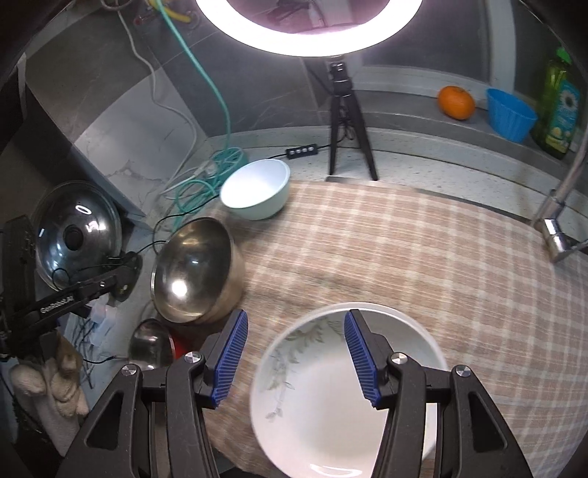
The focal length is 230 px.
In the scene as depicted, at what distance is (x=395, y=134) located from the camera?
14.00 inches

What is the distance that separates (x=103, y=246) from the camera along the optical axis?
0.464 metres

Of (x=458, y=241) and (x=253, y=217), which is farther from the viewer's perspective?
(x=253, y=217)

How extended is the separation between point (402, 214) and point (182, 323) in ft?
1.037

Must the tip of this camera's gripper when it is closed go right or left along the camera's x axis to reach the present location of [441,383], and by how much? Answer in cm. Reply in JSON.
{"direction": "right", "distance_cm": 5.4}

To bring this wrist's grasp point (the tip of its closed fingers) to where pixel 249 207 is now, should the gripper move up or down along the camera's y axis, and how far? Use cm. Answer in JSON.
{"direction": "up", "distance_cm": 9.9}

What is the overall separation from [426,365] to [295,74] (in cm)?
48.3

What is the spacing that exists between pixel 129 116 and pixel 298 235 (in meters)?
0.486

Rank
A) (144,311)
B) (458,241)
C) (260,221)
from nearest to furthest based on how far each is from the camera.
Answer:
(458,241)
(260,221)
(144,311)

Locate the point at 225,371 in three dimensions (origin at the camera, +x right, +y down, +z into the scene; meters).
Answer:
(-0.028, 0.046, 0.079)

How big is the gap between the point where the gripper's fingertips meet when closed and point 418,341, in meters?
0.124

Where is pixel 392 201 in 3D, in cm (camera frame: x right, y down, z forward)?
(14.1, -7.8, 30.5)

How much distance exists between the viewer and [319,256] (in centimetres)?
29.3

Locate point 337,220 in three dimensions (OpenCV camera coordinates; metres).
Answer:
(0.059, -0.049, 0.315)

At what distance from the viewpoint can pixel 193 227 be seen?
0.297 meters

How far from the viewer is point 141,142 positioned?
1.311ft

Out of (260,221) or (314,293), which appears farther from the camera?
(260,221)

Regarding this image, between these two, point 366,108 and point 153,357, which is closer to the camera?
point 153,357

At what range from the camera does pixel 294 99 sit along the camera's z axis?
0.384 m

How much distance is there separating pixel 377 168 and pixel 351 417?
397 mm

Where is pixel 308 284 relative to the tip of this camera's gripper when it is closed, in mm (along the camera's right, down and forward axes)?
(15, -1, 148)

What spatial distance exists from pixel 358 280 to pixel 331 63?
0.975 ft

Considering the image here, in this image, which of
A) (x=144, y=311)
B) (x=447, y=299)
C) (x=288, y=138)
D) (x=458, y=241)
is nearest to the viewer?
(x=447, y=299)

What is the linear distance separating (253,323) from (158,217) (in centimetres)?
40.5

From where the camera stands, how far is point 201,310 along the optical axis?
0.286 meters

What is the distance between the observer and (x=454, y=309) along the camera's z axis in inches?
8.17

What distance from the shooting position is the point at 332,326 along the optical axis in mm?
210
